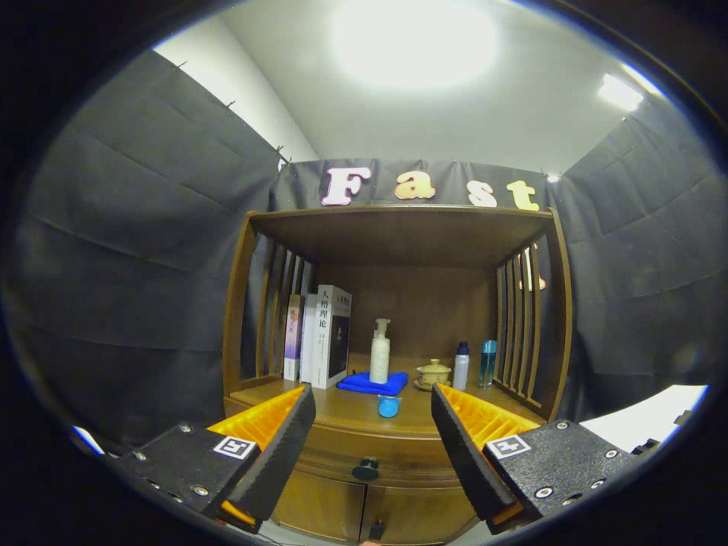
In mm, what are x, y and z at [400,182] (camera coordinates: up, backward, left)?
(611, -1357, -211)

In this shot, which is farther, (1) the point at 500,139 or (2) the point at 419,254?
(1) the point at 500,139

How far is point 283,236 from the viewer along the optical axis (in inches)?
20.38

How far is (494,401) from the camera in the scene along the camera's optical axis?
0.380 metres

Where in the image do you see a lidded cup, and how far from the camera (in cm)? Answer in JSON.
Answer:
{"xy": [433, 374], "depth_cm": 48.2}

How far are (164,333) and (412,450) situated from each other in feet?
3.096

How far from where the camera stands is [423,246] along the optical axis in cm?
52.0

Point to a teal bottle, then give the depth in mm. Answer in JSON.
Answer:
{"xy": [487, 364], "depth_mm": 493}

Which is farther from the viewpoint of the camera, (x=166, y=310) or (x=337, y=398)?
(x=166, y=310)

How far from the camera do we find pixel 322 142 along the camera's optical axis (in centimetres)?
228.2

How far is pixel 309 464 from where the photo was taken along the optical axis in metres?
0.272

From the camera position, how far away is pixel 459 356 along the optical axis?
1.616 feet

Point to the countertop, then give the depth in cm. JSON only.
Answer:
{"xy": [350, 412], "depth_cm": 36.0}

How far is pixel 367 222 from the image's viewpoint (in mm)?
432

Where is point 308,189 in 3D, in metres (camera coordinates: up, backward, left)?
(0.615, -1.478, 0.357)

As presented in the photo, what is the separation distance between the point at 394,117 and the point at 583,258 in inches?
79.22

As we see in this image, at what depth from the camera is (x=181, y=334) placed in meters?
0.768

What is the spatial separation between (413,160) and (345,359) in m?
1.411

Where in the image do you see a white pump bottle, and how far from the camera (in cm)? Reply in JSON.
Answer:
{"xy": [380, 352], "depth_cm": 53.5}

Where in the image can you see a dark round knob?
(365, 470)

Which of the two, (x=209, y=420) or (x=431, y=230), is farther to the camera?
(x=209, y=420)

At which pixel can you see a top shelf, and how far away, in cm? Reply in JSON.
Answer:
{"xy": [403, 227], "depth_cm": 44.0}

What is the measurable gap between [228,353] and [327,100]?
234.6 centimetres
